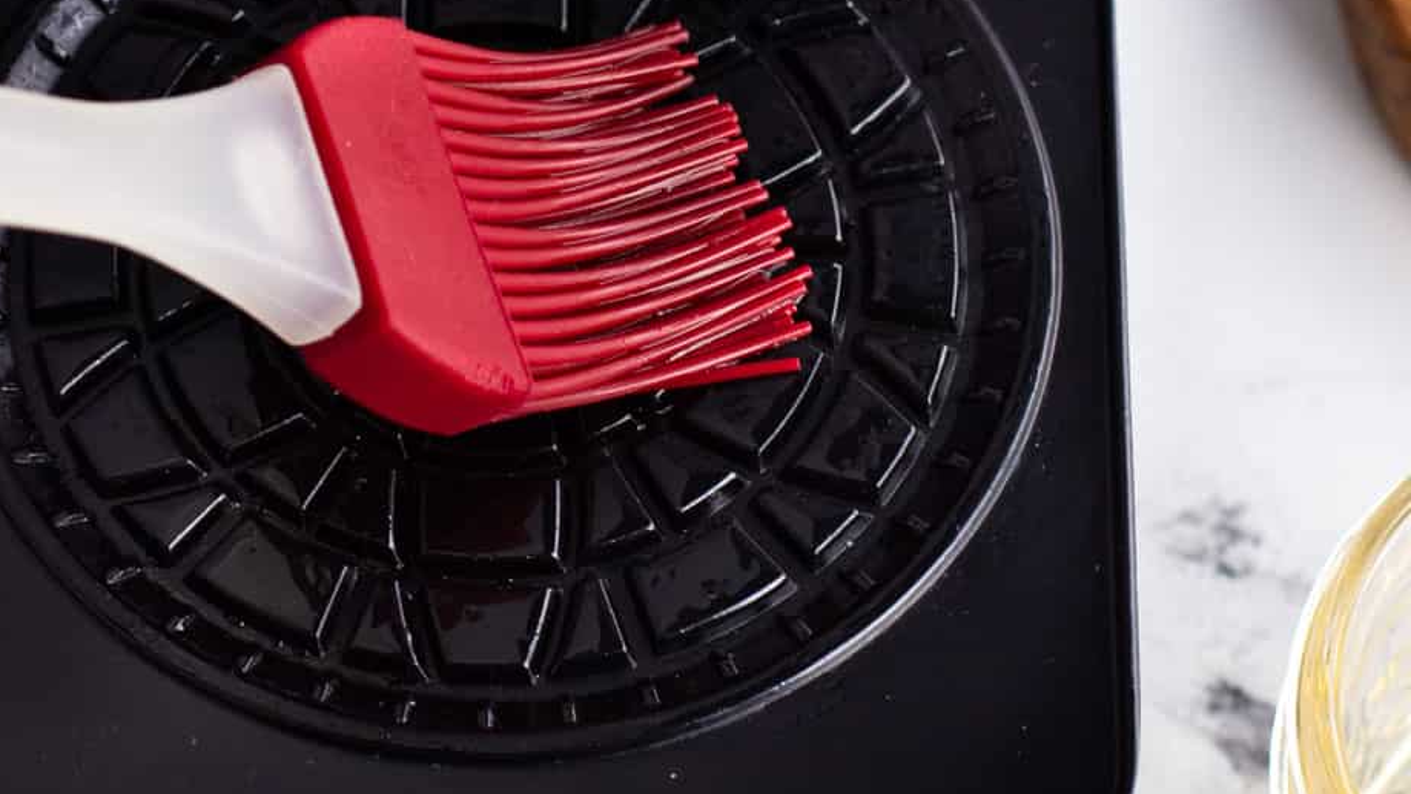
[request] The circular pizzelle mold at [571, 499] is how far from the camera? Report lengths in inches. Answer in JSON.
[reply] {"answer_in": 19}
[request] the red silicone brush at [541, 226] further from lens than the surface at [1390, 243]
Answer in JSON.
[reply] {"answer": false}
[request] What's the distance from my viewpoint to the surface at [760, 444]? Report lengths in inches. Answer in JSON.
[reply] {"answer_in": 19}
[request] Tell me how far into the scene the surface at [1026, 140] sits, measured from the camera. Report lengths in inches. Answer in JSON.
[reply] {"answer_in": 19}
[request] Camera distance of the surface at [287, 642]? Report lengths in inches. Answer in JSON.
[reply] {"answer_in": 18}
